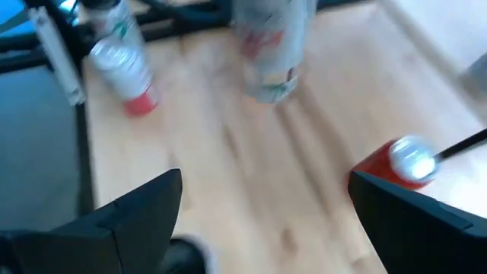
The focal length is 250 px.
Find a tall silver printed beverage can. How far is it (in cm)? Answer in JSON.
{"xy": [119, 61], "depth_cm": 33.1}
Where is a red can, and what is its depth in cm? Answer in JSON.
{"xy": [401, 163], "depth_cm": 28.1}
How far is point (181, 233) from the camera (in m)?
0.353
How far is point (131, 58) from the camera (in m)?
0.338
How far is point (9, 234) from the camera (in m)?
0.036
